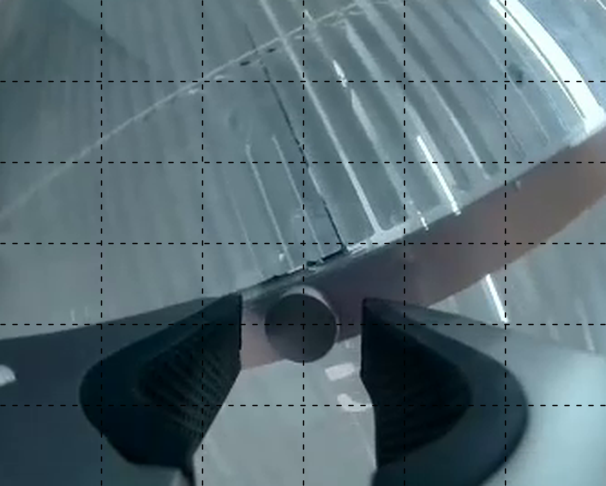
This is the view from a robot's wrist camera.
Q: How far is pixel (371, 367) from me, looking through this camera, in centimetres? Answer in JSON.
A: {"estimate_cm": 9.4}
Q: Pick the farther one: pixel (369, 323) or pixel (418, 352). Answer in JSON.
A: {"estimate": "pixel (369, 323)"}
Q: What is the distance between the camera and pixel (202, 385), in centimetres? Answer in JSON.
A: {"estimate_cm": 8.6}
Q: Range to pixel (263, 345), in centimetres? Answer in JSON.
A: {"estimate_cm": 13.6}
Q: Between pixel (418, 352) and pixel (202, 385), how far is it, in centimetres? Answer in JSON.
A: {"estimate_cm": 6.5}
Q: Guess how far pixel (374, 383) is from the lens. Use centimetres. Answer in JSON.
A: {"estimate_cm": 9.3}
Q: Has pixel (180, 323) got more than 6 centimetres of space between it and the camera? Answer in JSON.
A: {"estimate": true}
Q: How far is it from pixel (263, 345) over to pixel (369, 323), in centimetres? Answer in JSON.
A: {"estimate_cm": 6.4}
